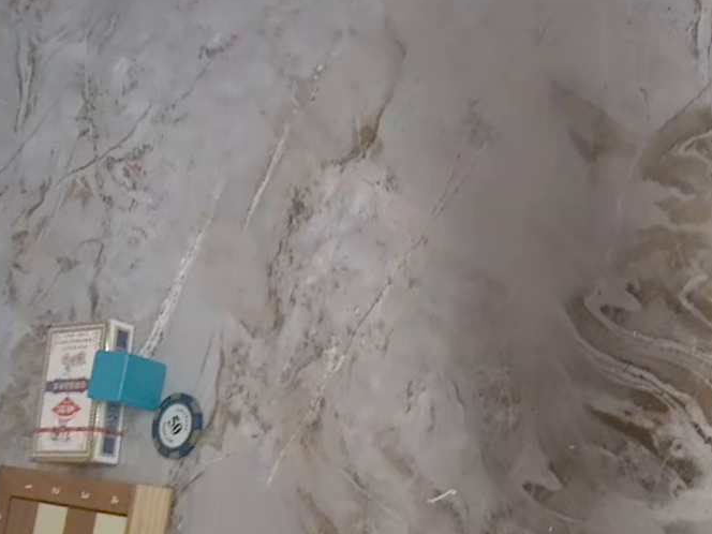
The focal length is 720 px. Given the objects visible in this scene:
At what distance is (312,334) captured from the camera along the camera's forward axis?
1.511 feet

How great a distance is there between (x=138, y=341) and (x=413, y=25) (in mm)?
265

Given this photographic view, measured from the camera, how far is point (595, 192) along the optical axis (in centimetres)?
38.6

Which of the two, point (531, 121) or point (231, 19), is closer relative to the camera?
point (531, 121)

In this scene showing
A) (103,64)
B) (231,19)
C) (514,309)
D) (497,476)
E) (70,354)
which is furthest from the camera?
(103,64)

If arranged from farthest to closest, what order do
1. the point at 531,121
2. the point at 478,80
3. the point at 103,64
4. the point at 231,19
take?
1. the point at 103,64
2. the point at 231,19
3. the point at 478,80
4. the point at 531,121

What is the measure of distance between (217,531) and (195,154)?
0.245 m

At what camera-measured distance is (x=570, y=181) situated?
39.6 centimetres

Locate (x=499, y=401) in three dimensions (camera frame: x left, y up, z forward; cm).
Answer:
(-7.5, -6.6, 37.6)

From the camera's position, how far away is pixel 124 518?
455mm

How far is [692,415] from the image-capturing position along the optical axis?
0.315 metres

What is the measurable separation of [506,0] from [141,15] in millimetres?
305

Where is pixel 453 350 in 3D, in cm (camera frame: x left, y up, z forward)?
(-5.4, -4.3, 40.2)

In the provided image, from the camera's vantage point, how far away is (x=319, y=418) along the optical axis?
43.8cm

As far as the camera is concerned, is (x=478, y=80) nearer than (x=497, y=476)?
No

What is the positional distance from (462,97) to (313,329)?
157mm

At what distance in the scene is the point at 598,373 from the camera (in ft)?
1.147

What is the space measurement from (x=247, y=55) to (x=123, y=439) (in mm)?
257

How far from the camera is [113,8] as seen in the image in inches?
26.40

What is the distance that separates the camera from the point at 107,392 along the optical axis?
1.636 ft

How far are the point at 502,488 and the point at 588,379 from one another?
7.0cm

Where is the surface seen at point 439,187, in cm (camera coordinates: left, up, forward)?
(-5.1, 4.2, 44.4)

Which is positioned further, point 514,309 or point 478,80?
point 478,80
